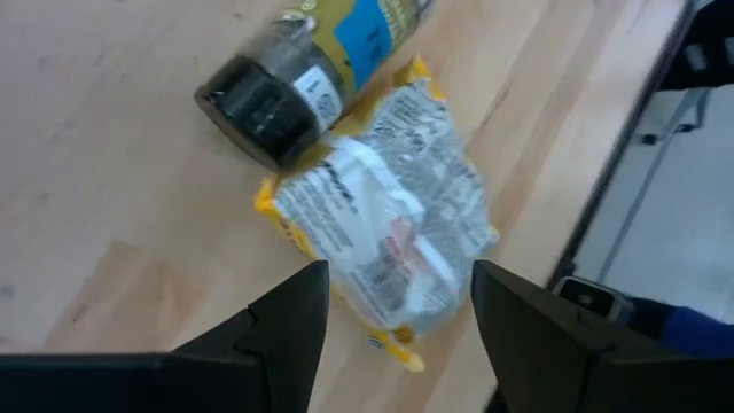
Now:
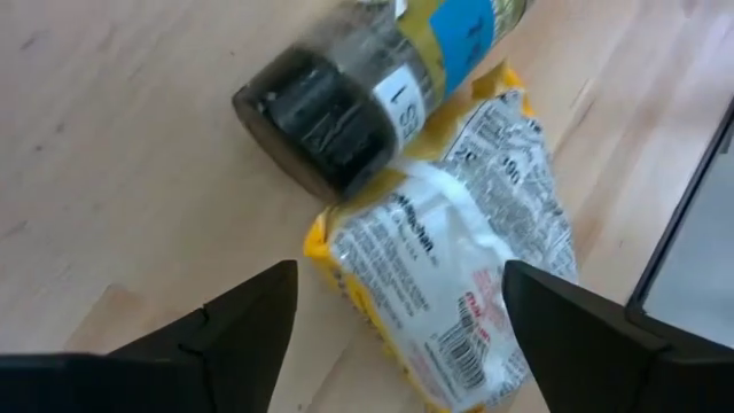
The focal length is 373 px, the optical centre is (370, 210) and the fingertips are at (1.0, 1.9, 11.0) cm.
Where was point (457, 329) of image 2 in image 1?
[377, 262]
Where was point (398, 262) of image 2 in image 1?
[325, 210]
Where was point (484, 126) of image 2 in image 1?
[398, 108]
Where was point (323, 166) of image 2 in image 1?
[264, 144]
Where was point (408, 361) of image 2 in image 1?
[341, 288]
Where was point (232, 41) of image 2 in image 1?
[194, 52]
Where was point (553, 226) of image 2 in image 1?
[465, 186]
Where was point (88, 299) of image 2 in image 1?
[97, 252]
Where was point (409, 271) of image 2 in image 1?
[335, 217]
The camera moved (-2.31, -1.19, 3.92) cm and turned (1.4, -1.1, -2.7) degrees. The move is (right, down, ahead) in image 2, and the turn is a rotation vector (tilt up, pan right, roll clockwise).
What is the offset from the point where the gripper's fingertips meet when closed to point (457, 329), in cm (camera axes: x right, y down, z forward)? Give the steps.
Same point in image 1: (377, 262)
Lens distortion: small
Corrected for the turn = (377, 262) rotated by (-1.4, 1.1, 2.7) degrees = (382, 272)
Disparity in x = 382 - 457 = -75 px
Pixels from centre = 382 - 370 = 12 px
Depth = (focal length · move right - pixels from centre · move ahead) / disparity = (373 · (-2.31) - 12 · 3.92) / (-75) = (-861.63 - 47.04) / (-75) = -908.67 / (-75) = 12.1 cm
Right of the camera = (x - centre x) · depth / focal length = (457 - 370) · 12.1 / 373 = 2.8 cm
Down from the camera = (y - centre y) · depth / focal length = (329 - 210) · 12.1 / 373 = 3.9 cm
Offset = (right, down, depth) - fingertips = (2.8, 3.9, 12.1) - (1.0, 1.9, 11.0) = (1.8, 2.0, 1.1) cm
Between the fingers? no
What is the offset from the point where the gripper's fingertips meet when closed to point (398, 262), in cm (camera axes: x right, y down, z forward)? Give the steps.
Same point in image 1: (325, 210)
Lens distortion: small
Corrected for the turn = (325, 210) rotated by (-1.4, 1.1, 2.7) degrees = (332, 217)
Disparity in x = 332 - 398 = -66 px
Pixels from centre = 332 - 370 = -38 px
Depth = (focal length · move right - pixels from centre · move ahead) / disparity = (373 · (-2.31) - (-38) · 3.92) / (-66) = (-861.63 - (-148.96)) / (-66) = -712.67 / (-66) = 10.8 cm
Right of the camera = (x - centre x) · depth / focal length = (398 - 370) · 10.8 / 373 = 0.8 cm
Down from the camera = (y - centre y) · depth / focal length = (262 - 210) · 10.8 / 373 = 1.5 cm
Offset = (right, down, depth) - fingertips = (0.8, 1.5, 10.8) - (1.0, 1.9, 11.0) = (-0.2, -0.4, -0.2) cm
Between the fingers? yes
